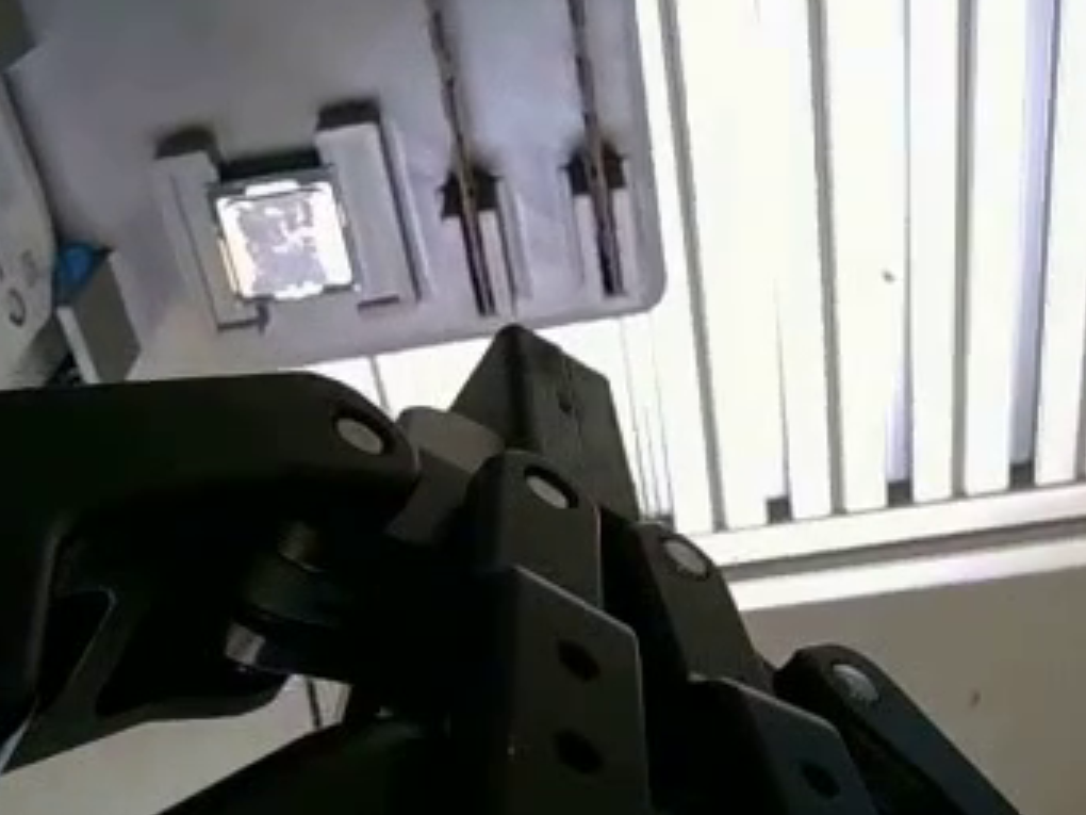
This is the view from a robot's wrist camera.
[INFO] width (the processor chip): 36 mm
